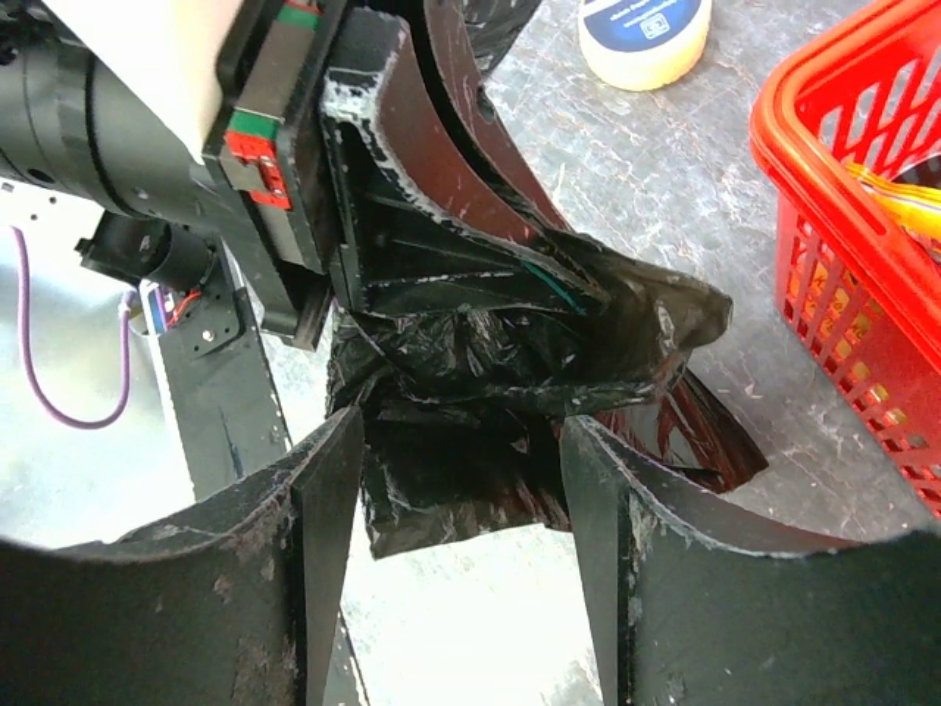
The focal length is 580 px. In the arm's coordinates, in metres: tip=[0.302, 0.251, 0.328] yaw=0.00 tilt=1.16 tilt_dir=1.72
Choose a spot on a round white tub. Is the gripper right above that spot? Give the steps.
Round white tub: pixel (643, 33)
Where the gripper would land: (501, 439)
Gap right in the image ≈ 0.065 m
Gap up in the image ≈ 0.344 m
Image right, in the arm's axes = (cos(yaw), sin(yaw)) = (cos(0.00), sin(0.00)) = (1.000, 0.000)
Image up, in the arm's axes = (-sin(yaw), cos(yaw)) = (0.000, 1.000)
Move = gap right × image right + gap up × image up = 0.065 × (1.000, 0.000) + 0.344 × (0.000, 1.000) = (0.065, 0.344) m
Target = tip + move = (0.302, 0.251) + (0.065, 0.344) = (0.367, 0.595) m
Distance to move = √(0.065² + 0.344²) = 0.350 m
Lined up (within 0.02 m)? 0.350 ≥ 0.02, so no
